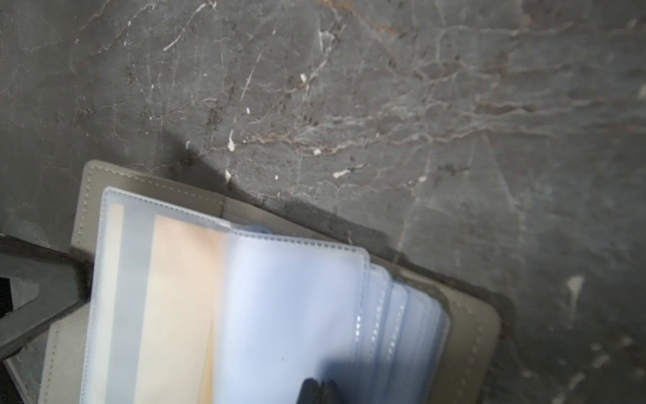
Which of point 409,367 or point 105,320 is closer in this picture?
point 409,367

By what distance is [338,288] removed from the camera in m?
0.089

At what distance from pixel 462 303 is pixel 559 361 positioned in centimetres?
2.4

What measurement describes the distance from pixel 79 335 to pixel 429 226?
147 mm

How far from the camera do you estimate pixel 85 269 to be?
0.128m

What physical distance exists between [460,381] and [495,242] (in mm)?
36

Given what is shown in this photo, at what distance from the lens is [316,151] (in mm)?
106

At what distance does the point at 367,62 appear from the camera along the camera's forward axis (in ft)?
0.322

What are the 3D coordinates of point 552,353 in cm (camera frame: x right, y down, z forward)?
(5.6, 3.4, 7.1)

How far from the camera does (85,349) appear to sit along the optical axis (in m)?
0.115

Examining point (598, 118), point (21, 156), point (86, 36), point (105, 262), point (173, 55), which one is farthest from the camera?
point (21, 156)

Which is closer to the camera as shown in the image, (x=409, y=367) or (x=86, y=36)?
(x=409, y=367)

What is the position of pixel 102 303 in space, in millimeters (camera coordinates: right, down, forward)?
(-83, 36, 111)

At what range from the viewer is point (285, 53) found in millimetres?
115

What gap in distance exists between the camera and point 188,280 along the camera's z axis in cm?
10.7

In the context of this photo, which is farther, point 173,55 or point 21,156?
point 21,156

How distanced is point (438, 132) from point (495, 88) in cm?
1.7

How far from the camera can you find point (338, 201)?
10.1 centimetres

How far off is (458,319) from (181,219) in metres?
0.094

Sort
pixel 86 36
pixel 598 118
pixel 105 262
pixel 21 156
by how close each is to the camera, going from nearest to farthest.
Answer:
1. pixel 598 118
2. pixel 105 262
3. pixel 86 36
4. pixel 21 156

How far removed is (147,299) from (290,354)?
5.8 centimetres

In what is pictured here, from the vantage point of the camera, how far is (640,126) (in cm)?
6.6

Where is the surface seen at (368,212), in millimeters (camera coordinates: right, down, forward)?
(14, 3, 96)
